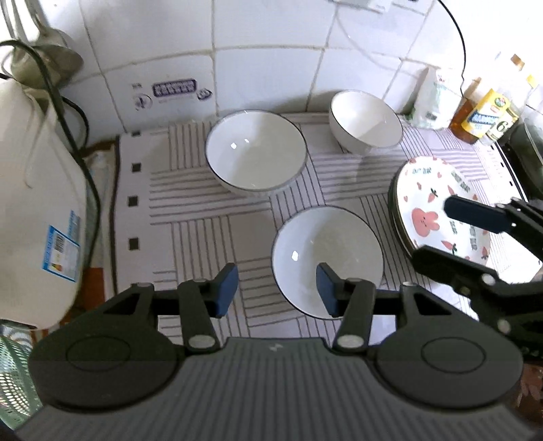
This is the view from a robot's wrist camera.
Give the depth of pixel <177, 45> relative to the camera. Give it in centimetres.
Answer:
23.8
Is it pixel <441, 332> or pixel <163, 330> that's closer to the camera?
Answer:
pixel <441, 332>
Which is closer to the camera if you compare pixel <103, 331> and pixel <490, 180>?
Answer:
pixel <103, 331>
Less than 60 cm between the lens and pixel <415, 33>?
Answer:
Yes
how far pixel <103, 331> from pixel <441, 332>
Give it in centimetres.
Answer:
10.1
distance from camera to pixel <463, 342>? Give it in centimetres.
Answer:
5.0
